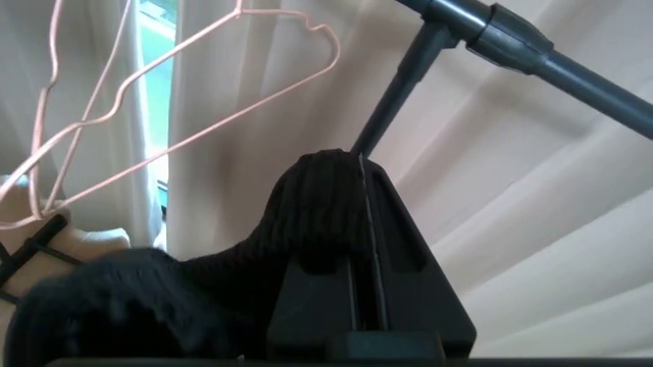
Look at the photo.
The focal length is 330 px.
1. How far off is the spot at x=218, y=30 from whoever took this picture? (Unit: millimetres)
488 millimetres.
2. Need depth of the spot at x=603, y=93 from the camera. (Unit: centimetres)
21.3 centimetres.
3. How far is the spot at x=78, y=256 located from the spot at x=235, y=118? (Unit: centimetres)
82.1 centimetres.
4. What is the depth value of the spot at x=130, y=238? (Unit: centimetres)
112.9 centimetres.
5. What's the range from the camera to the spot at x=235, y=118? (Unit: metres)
0.639 metres.
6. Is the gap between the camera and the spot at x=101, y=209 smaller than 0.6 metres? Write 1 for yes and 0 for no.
0
